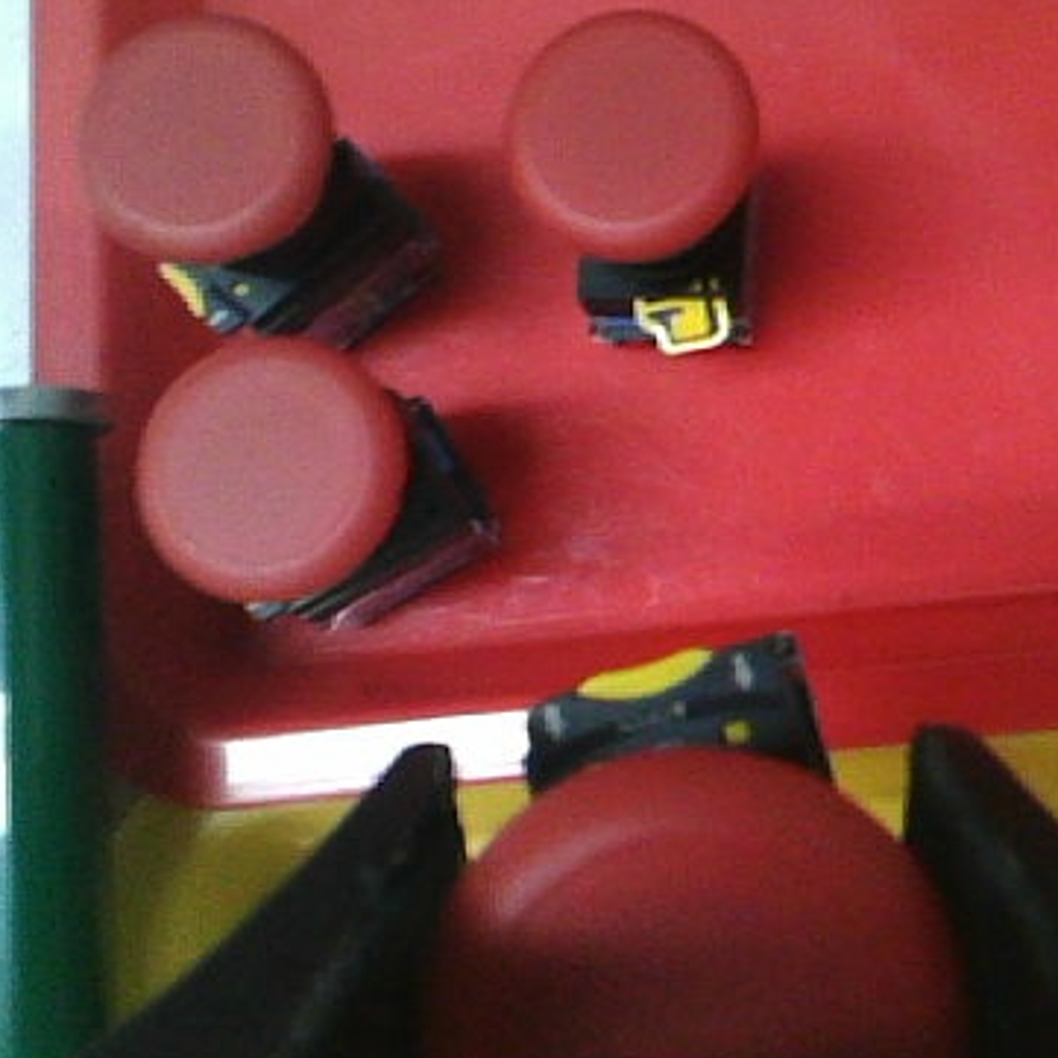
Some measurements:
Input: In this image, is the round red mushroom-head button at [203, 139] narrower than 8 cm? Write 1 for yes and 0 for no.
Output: 1
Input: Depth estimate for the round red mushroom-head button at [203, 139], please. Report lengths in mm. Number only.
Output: 214
